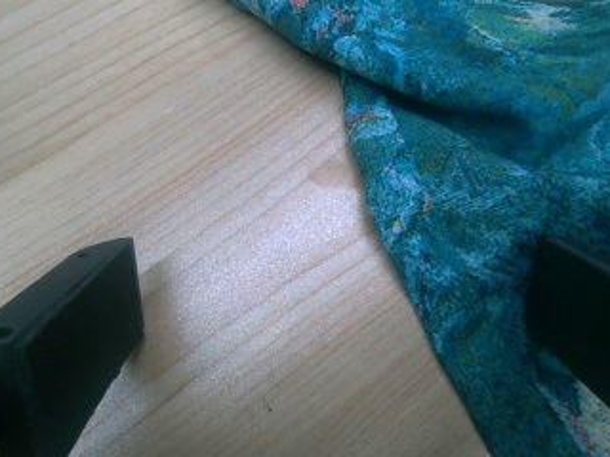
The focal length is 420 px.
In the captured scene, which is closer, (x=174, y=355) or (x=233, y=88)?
(x=174, y=355)

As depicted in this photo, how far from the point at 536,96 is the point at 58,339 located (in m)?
0.10

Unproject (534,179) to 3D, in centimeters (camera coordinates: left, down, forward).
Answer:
(-4.9, -1.0, 9.0)

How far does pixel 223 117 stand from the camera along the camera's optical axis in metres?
0.12

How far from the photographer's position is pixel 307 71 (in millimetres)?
122

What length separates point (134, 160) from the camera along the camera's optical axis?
0.11m

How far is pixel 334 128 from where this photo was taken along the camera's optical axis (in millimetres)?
115

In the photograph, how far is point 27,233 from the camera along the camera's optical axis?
4.08 inches

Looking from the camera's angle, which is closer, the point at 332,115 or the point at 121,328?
the point at 121,328

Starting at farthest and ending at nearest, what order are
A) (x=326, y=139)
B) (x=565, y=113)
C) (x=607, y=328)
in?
(x=326, y=139) → (x=565, y=113) → (x=607, y=328)

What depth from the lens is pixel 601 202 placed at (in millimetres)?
84

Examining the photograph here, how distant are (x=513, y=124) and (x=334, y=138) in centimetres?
4.4

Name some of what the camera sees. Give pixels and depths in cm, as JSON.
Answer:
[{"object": "fabric", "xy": [504, 143], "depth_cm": 9.7}]

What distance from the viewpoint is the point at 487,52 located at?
10.1 centimetres

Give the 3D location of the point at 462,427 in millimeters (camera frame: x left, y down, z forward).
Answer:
(-34, 43, 90)

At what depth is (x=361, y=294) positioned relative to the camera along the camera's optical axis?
0.10 metres

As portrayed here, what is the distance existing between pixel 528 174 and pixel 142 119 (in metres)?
0.10

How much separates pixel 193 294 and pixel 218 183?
0.098 ft
